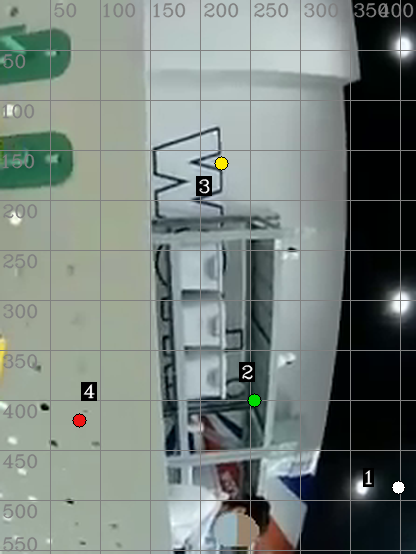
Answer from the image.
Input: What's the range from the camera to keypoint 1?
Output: 2.6 m.
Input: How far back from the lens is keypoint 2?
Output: 2.8 m.
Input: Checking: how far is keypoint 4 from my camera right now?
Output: 0.2 m.
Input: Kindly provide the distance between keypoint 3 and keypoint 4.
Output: 2.5 m.
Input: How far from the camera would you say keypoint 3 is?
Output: 2.6 m.
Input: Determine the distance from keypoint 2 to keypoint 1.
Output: 1.4 m.
